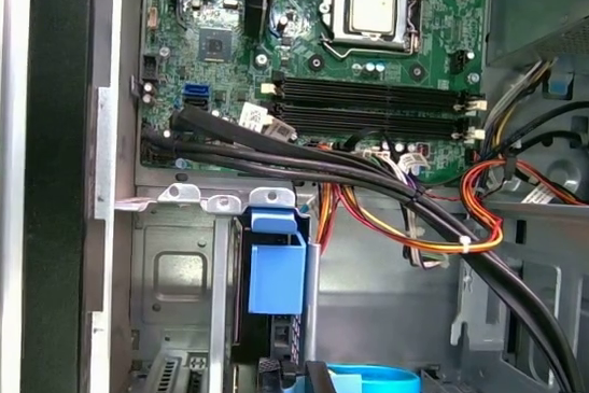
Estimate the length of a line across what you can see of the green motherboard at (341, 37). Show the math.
True size ≈ 24.7 cm
Edge pixels: (143, 37), (484, 37)
Size in the image = 484 − 143 = 341 px
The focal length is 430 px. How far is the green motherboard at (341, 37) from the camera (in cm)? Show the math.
Distance = focal length × true size / size in the image = 430 × 24.7 / 341 = 31.1 cm
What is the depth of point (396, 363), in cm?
33.2
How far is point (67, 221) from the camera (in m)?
0.14
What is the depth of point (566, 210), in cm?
22.4
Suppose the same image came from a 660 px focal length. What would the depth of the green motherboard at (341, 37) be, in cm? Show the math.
Distance = focal length × true size / size in the image = 660 × 24.7 / 341 = 47.8 cm
